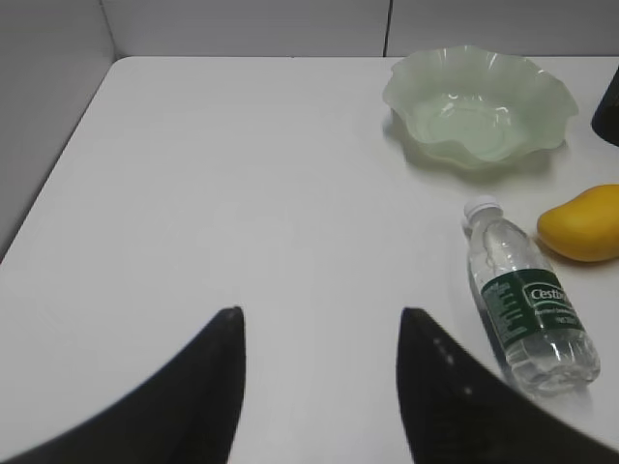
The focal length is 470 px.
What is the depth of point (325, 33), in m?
0.68
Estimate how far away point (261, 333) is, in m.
0.39
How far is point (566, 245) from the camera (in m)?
0.42
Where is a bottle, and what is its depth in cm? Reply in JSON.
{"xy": [551, 355], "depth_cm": 33.1}
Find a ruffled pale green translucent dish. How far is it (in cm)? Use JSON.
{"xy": [476, 106], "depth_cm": 60.7}
